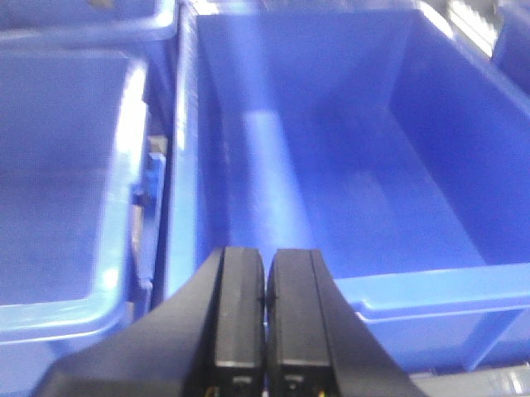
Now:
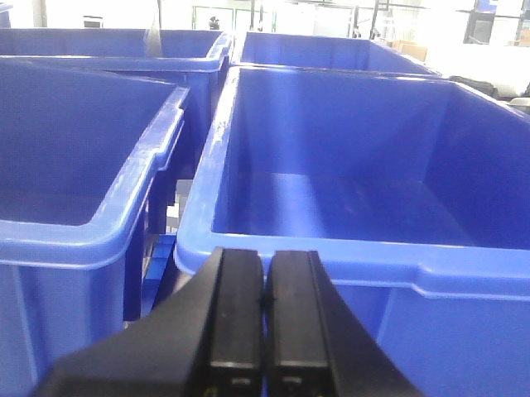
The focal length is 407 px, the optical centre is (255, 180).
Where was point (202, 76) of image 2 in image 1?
[158, 42]
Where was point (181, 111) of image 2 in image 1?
[146, 105]
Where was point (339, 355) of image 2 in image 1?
on the gripper
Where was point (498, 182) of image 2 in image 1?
[452, 124]
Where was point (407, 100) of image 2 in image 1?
[371, 29]
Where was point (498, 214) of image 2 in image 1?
[450, 154]
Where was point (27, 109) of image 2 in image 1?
out of view
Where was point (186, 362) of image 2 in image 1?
on the gripper
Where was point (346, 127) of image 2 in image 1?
[311, 63]
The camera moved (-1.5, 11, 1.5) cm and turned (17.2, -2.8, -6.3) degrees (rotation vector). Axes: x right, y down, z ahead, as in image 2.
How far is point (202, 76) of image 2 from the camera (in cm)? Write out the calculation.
Match in image 1: (158, 42)
Lens distortion: small
Corrected for the turn = (158, 42) rotated by (-17.2, 2.8, 6.3) degrees = (192, 162)
Shift in y = 162 − 76 = 86 px
Pixels from centre = 162 − 180 = -18 px
Depth = (focal length × move down − pixels from centre × move ahead) / shift = (407 × 11 − (-18) × 1.5) / 86 = (4477 − (-27)) / 86 = 4504 / 86 = 52.4 cm
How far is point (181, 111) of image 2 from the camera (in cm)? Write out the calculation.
Match in image 1: (146, 105)
Lens distortion: small
Corrected for the turn = (146, 105) rotated by (-17.2, 2.8, 6.3) degrees = (170, 218)
Shift in y = 218 − 111 = 107 px
Pixels from centre = 218 − 180 = 38 px
Depth = (focal length × move down − pixels from centre × move ahead) / shift = (407 × 11 − 38 × 1.5) / 107 = (4477 − 57) / 107 = 4420 / 107 = 41.3 cm
